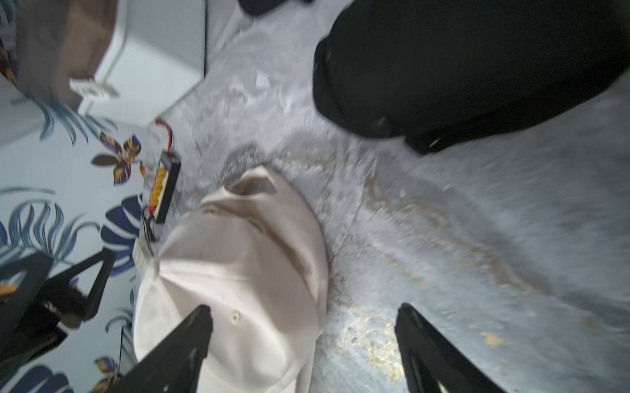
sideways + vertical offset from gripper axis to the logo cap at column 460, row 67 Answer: right: 0.082 m, then up: 0.091 m
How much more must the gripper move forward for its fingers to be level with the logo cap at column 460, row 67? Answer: 0.072 m
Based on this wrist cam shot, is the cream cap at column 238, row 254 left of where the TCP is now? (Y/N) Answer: Y
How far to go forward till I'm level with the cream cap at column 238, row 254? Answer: 0.085 m
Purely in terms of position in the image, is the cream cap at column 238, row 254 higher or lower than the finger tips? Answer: higher
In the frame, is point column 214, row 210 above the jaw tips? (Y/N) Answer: Y
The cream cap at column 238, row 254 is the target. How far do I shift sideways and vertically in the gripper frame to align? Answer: left: 0.059 m, then down: 0.042 m
